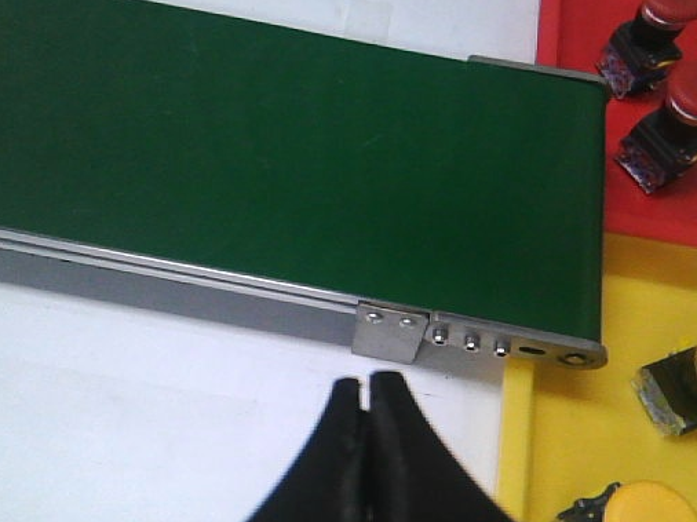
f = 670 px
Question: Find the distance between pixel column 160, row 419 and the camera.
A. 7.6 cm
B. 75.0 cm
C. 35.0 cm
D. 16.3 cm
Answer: C. 35.0 cm

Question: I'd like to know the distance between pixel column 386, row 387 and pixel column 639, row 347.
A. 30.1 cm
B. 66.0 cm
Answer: A. 30.1 cm

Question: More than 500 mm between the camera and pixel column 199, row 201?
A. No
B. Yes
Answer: A. No

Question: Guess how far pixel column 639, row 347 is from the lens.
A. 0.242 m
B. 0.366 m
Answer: B. 0.366 m

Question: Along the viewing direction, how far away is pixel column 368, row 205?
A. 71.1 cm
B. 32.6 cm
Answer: B. 32.6 cm

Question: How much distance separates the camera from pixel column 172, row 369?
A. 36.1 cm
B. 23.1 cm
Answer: A. 36.1 cm

